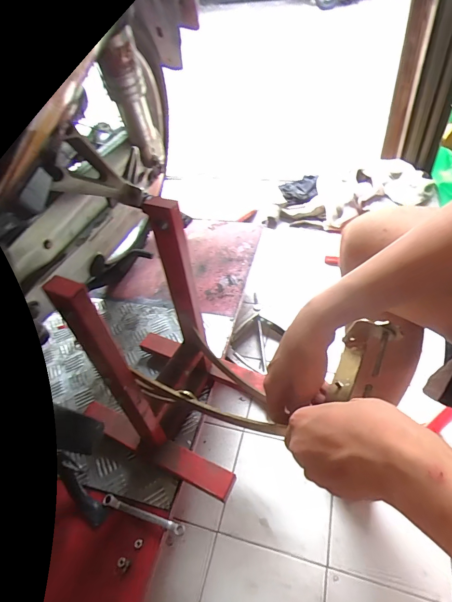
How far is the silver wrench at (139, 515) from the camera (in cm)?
51.2
